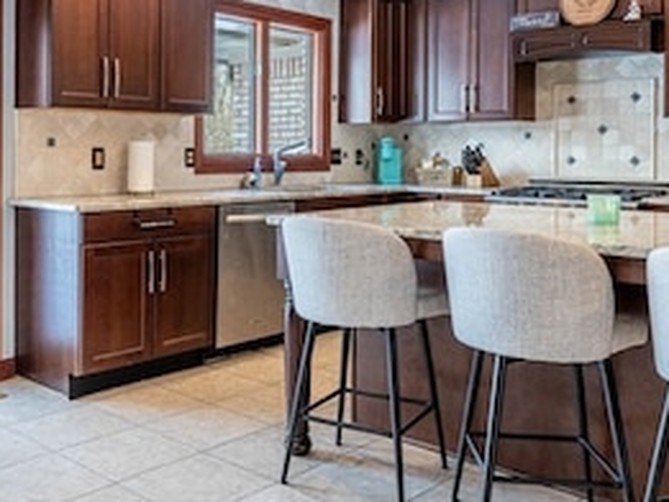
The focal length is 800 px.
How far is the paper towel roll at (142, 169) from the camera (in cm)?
453.1
